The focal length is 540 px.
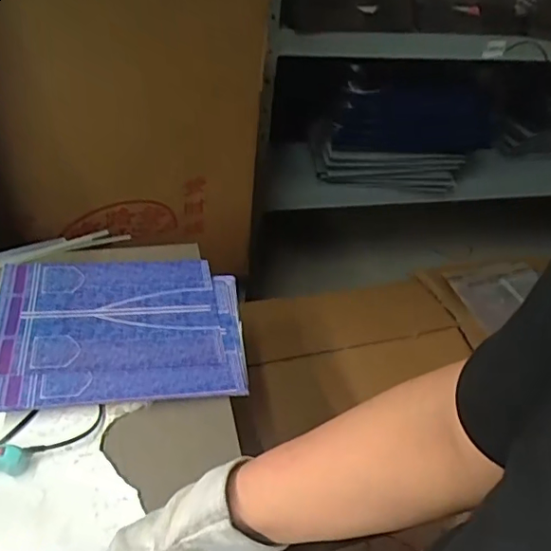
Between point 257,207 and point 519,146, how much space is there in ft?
3.522

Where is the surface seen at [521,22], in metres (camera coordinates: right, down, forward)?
(0.693, -0.714, 1.546)

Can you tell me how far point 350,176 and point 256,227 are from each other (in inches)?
13.09

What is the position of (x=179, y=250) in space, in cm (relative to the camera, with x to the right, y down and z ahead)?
(-16.1, -4.1, 91.3)

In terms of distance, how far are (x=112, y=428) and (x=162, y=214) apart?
1.718 feet

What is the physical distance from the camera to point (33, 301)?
2.384ft

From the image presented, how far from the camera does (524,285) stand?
1443 millimetres

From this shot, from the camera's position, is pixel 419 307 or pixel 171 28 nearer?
pixel 171 28

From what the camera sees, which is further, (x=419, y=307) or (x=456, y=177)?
(x=456, y=177)

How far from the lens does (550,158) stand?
2103 millimetres

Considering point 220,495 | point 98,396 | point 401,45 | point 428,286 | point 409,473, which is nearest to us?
point 409,473

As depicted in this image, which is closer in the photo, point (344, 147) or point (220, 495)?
point (220, 495)

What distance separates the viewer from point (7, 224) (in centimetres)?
94.8

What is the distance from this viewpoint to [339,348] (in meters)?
1.127

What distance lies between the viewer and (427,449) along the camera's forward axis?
352mm

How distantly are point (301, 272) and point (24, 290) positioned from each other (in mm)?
1229

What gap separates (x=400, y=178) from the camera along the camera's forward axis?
5.743ft

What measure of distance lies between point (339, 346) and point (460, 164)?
96.2 cm

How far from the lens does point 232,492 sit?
0.407 meters

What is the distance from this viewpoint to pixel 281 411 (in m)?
1.044

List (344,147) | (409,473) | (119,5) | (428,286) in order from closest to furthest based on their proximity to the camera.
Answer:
1. (409,473)
2. (119,5)
3. (428,286)
4. (344,147)

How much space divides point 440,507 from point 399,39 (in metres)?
1.347

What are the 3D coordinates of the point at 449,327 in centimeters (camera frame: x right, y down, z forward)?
(39.8, 11.9, 122.7)
